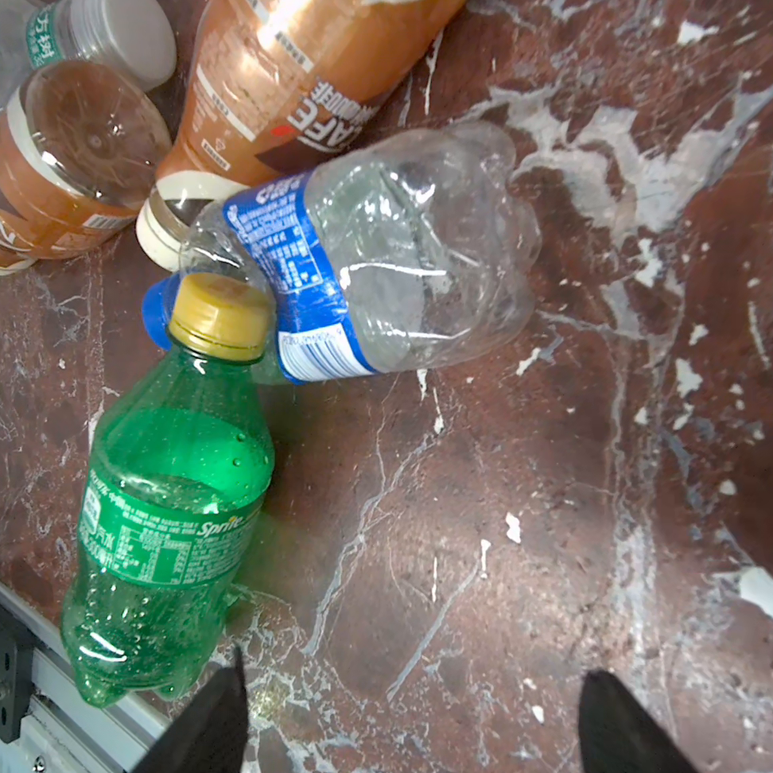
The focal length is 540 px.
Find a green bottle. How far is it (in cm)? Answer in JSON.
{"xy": [179, 477], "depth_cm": 17.5}
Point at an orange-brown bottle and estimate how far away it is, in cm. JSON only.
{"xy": [78, 142], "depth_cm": 20.8}
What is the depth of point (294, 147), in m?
0.175
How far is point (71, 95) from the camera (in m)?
0.207
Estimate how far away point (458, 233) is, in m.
0.133
